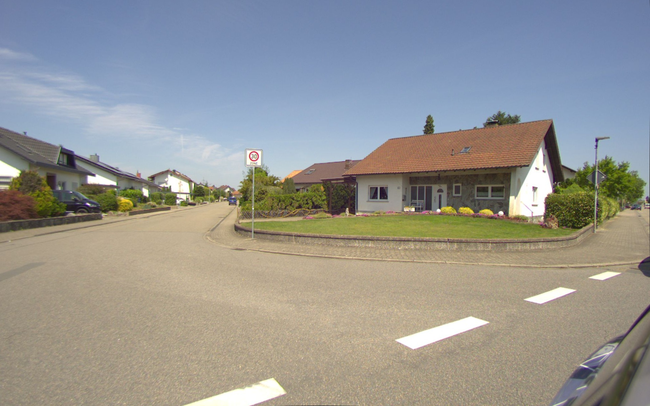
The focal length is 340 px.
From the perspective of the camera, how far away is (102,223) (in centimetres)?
2038

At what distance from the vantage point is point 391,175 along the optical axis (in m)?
27.7

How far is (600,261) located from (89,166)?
5629 centimetres

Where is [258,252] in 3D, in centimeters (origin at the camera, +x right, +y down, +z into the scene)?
(-181, 151, 984)

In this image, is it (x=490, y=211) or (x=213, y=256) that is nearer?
(x=213, y=256)

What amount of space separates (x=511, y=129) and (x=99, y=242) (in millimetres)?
27966

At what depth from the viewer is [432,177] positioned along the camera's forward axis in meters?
26.6

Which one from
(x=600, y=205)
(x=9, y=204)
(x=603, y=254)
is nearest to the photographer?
(x=603, y=254)

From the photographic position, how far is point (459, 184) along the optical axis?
2526 centimetres

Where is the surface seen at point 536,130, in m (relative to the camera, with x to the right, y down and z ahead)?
(15.84, -4.87, 24.63)

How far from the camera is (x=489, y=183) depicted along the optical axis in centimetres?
2387

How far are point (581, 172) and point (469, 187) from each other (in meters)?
27.4

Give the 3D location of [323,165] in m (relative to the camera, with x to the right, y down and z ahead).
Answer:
(0.42, -5.06, 52.65)

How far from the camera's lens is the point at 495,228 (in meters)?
16.9

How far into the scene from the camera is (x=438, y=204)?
26.5m

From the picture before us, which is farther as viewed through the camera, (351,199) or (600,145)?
(351,199)

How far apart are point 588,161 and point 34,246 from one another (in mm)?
51641

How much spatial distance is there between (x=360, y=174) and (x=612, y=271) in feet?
71.1

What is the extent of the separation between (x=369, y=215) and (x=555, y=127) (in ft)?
54.6

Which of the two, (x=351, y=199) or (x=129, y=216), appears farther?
(x=351, y=199)

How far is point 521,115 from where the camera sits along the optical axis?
45722 millimetres

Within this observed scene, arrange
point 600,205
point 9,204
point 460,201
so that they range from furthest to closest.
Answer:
point 460,201 > point 600,205 > point 9,204

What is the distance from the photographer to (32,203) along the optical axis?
58.1 ft
